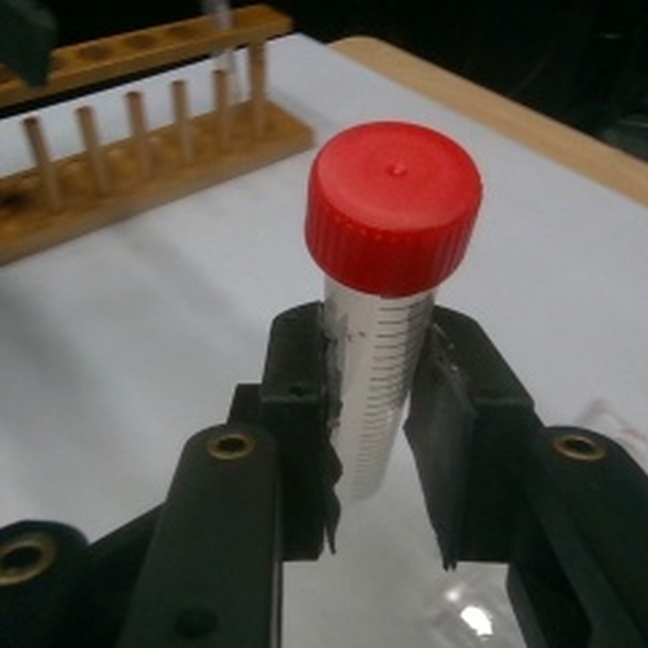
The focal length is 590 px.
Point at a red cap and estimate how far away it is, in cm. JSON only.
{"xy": [395, 176], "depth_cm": 6.1}
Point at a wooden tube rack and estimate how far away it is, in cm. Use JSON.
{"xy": [33, 209], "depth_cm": 35.9}
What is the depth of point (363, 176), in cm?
6.1
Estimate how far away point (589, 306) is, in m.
0.342
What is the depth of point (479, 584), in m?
0.228
